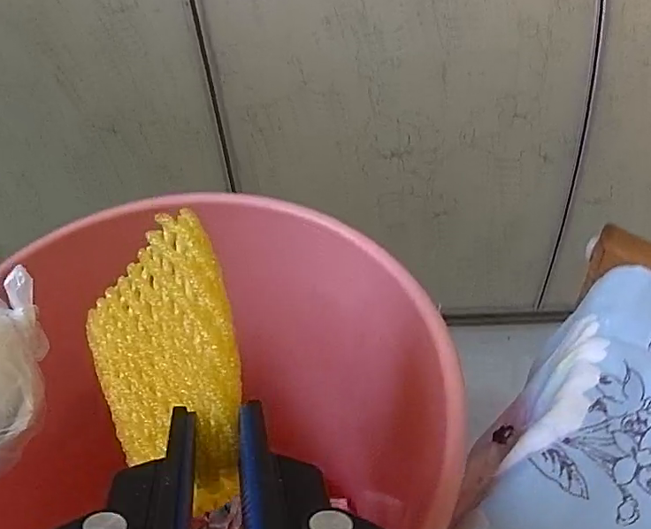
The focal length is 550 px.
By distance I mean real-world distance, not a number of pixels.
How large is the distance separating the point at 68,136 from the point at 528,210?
54.0cm

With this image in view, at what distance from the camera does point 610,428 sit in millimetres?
165

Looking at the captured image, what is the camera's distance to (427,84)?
51.6cm

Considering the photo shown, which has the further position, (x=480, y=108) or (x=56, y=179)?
(x=56, y=179)

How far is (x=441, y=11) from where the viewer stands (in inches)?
18.18

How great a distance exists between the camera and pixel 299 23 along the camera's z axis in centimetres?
47.3

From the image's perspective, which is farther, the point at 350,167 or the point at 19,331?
the point at 350,167

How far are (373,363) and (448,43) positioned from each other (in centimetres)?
36.8

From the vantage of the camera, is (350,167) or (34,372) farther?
(350,167)

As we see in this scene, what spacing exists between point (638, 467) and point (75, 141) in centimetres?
59.0

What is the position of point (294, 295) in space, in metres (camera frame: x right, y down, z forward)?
(-0.015, 0.015, 0.262)

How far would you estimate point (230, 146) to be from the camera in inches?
22.29

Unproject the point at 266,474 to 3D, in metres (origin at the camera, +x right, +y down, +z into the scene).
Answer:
(-0.009, 0.037, 0.091)

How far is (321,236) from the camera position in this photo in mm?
237

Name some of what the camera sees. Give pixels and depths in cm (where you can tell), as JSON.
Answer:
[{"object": "yellow foam net sleeve", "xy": [168, 343]}, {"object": "bucket", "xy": [371, 334], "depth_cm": 23.0}]

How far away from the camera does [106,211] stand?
0.249 meters

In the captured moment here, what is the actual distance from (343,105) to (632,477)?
0.451 metres

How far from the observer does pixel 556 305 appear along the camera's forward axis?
0.736m
